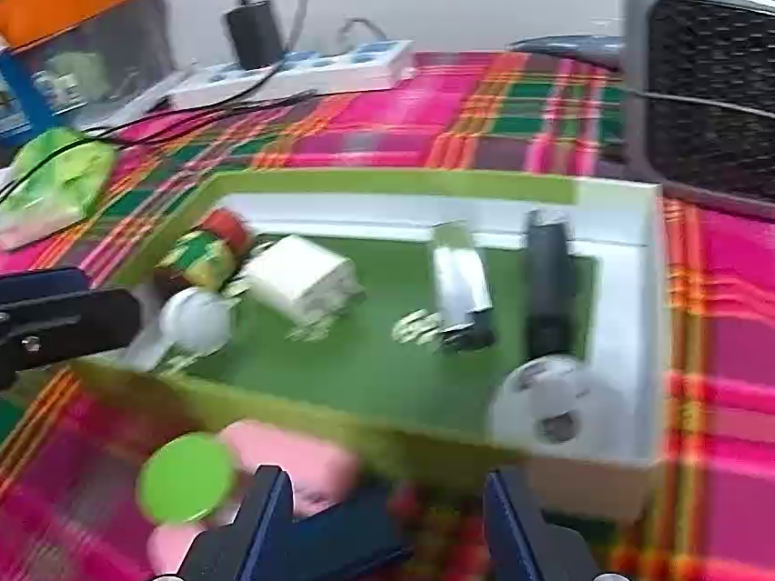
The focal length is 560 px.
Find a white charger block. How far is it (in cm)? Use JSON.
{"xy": [297, 278], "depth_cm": 24.2}
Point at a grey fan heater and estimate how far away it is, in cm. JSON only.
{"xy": [728, 32], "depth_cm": 19.0}
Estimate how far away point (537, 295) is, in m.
0.199
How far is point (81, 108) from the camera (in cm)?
60.7
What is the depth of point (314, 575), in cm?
15.4
